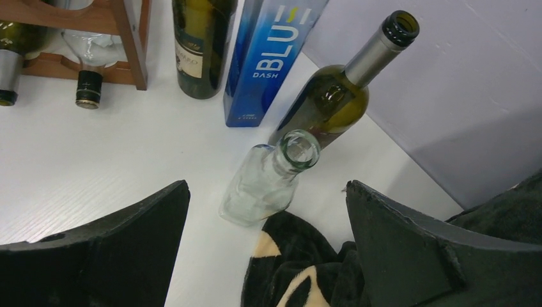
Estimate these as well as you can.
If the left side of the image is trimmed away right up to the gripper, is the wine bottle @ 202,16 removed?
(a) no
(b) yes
b
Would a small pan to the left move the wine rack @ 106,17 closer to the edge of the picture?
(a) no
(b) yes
a
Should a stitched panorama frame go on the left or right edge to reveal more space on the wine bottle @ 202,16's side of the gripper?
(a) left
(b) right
a
